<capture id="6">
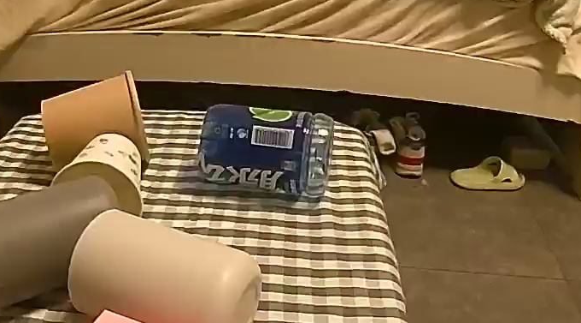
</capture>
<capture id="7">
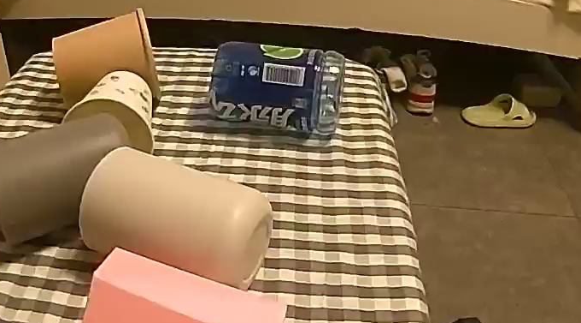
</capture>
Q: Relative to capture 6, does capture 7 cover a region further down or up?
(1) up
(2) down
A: (2) down
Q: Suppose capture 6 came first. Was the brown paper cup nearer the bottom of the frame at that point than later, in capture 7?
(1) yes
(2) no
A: (1) yes
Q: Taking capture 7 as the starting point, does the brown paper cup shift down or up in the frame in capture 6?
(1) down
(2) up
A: (1) down
